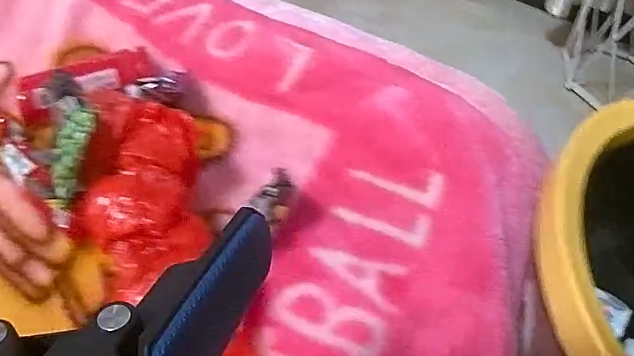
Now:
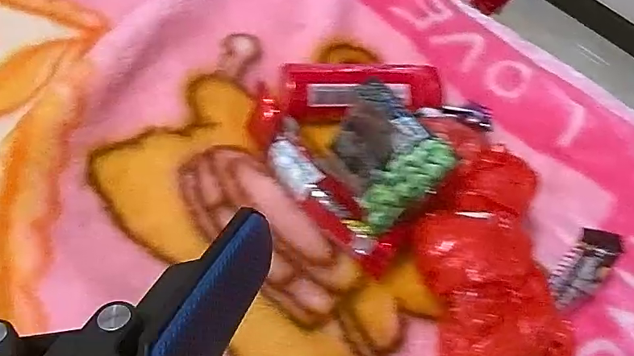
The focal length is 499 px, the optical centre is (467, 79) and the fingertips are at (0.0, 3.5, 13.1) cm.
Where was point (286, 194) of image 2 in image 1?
[15, 188]
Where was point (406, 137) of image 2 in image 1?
[64, 113]
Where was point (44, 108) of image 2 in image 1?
out of view
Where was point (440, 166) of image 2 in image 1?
[85, 133]
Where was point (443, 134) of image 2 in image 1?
[97, 104]
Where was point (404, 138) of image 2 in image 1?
[64, 115]
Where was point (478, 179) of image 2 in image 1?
[136, 138]
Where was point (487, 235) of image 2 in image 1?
[131, 189]
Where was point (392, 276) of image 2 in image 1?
[94, 245]
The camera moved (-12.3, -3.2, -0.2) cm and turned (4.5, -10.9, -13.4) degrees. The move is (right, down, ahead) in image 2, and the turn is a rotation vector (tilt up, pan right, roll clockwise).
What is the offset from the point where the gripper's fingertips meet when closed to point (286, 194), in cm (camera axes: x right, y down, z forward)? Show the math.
In image 1: (15, 188)
Lens distortion: too large to triangulate
Depth ~ 21.7 cm
Right of the camera ~ -8.4 cm
Down from the camera ~ 5.3 cm
From the fingertips = (right, down, depth) - fingertips = (-8.4, 5.3, 21.7) - (0.0, 3.5, 13.1) = (-8.4, 1.8, 8.6) cm
Between the fingers? no
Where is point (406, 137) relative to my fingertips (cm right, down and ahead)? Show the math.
In image 1: (64, 113)
Lens distortion: too large to triangulate
Depth ~ 20.5 cm
Right of the camera = (x - centre x) * depth / focal length = (406 - 467) * 20.5 / 499 = -2.5 cm
Down from the camera = (y - centre y) * depth / focal length = (137 - 79) * 20.5 / 499 = 2.4 cm
From the fingertips = (right, down, depth) - fingertips = (-2.5, 2.4, 20.5) - (0.0, 3.5, 13.1) = (-2.5, -1.1, 7.4) cm
Between the fingers? no
